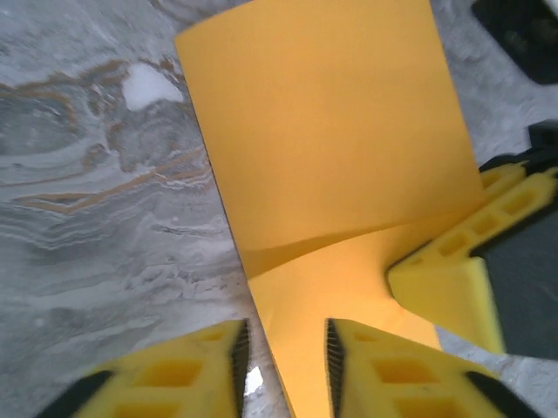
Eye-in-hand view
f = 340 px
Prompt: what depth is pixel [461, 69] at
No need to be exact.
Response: Pixel [461, 69] sits about 9 in away.

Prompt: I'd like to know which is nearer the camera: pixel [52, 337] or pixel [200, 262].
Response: Should be pixel [52, 337].

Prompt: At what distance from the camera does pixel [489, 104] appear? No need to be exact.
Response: 9 in.

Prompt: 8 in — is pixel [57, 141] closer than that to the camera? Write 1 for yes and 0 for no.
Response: 1

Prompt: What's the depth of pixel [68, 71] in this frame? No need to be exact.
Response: The camera is 5 in from pixel [68, 71].

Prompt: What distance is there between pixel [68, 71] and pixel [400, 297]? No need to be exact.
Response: My estimate is 6 in.

